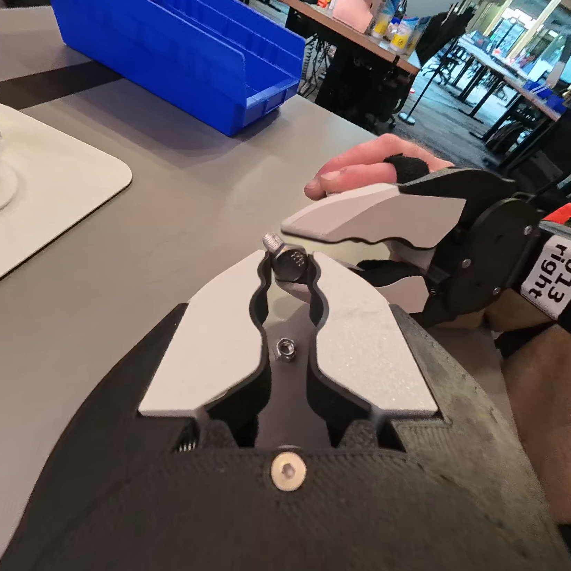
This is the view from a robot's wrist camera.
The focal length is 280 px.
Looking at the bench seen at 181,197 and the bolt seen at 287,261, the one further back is the bench.
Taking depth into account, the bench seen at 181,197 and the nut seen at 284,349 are 18.9 cm apart.
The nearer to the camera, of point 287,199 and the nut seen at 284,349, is the nut seen at 284,349.
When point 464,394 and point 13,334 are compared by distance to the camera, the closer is point 464,394.
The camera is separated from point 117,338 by 19.3 cm.
